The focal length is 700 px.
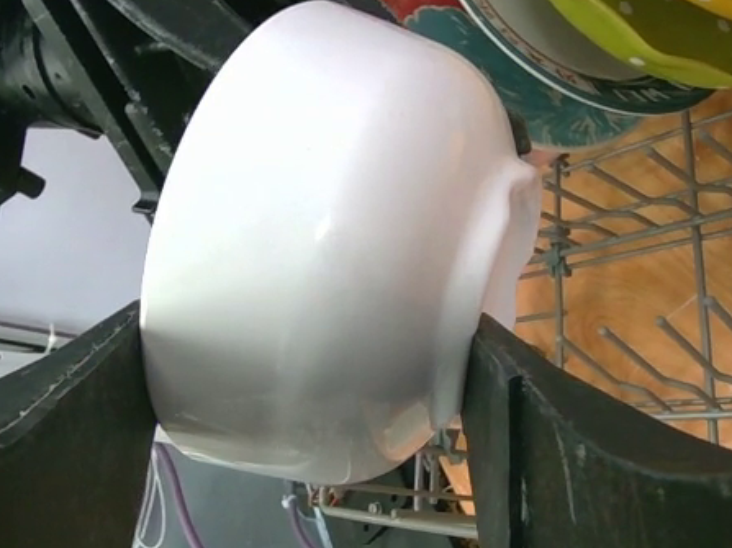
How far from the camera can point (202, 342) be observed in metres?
0.119

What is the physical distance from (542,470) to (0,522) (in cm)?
6.3

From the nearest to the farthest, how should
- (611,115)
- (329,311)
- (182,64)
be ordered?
(329,311), (182,64), (611,115)

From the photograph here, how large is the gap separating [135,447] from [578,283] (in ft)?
1.300

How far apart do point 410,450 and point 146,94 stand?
0.368 feet

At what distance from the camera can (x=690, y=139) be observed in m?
0.424

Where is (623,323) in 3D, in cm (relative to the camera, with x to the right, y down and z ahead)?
(16.0, 3.0, 44.7)

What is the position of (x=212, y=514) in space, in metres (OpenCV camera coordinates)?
(-0.171, 0.265, 0.783)

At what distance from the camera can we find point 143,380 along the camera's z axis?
130 millimetres

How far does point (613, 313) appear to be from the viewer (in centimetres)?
45.4

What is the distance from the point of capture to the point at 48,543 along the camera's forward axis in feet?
0.299

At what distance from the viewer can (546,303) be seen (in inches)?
19.39

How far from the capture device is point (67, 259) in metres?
0.789

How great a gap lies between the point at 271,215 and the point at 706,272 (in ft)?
1.202

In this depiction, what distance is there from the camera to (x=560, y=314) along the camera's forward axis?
47.0 cm

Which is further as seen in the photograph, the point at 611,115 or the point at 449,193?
the point at 611,115

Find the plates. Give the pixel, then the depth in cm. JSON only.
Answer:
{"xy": [649, 8], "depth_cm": 30.4}

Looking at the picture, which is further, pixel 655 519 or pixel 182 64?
pixel 182 64
